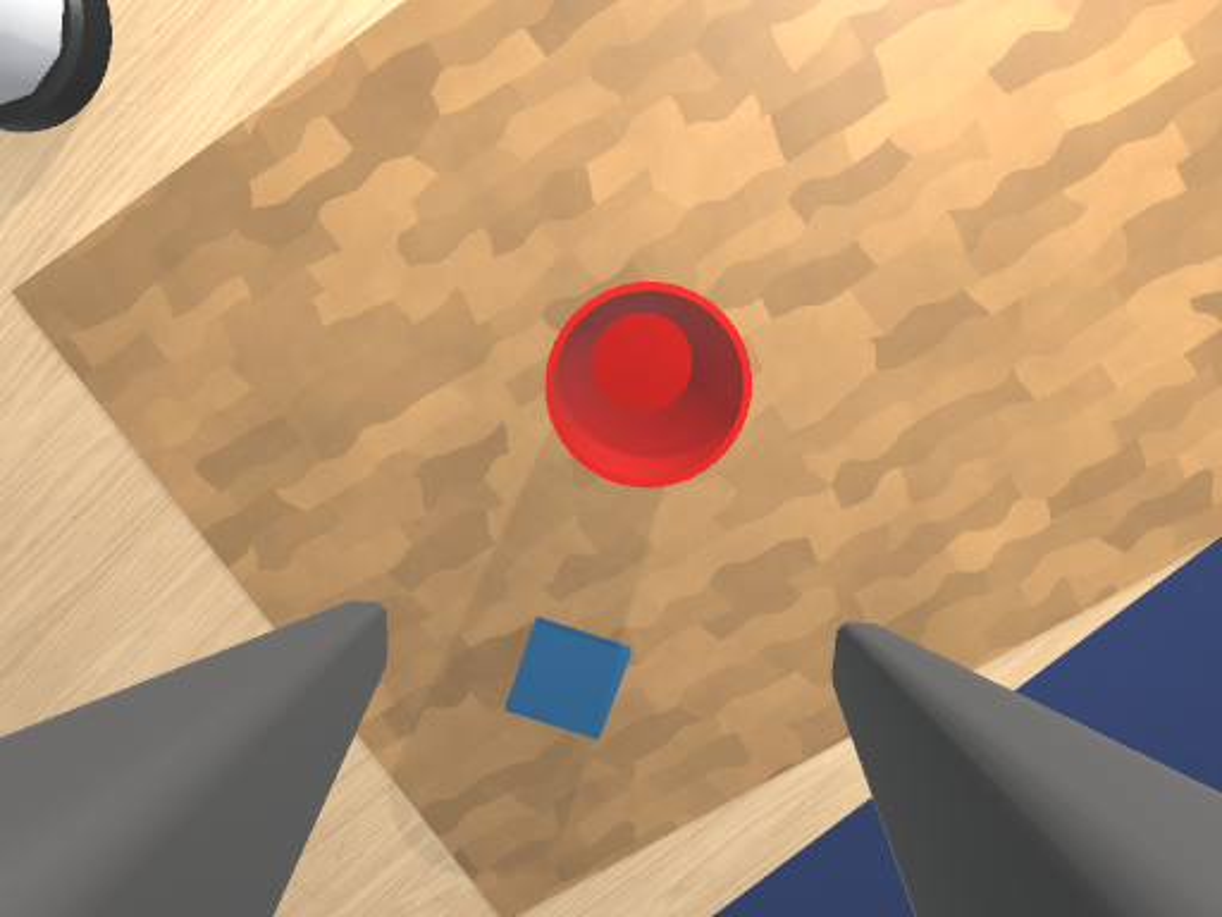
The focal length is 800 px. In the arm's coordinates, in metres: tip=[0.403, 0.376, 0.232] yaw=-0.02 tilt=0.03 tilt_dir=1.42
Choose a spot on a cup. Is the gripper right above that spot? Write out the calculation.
Cup: pixel (647, 385)
Spot straight below the gripper: (618, 391)
Gap right in the image ≈ 0.014 m
Gap up in the image ≈ 0.003 m
Image right, in the arm's axes = (cos(yaw), sin(yaw)) = (cos(-0.02), sin(-0.02)) = (1.000, -0.020)
Image up, in the arm's axes = (-sin(yaw), cos(yaw)) = (0.020, 1.000)
Move = gap right × image right + gap up × image up = 0.014 × (1.000, -0.020) + 0.003 × (0.020, 1.000) = (0.014, 0.003) m
Target = tip + move = (0.403, 0.376) + (0.014, 0.003) = (0.417, 0.379) m
Length of the move = √(0.014² + 0.003²) = 0.014 m
Lined up (within 0.02 m)? 0.014 < 0.02, so yes
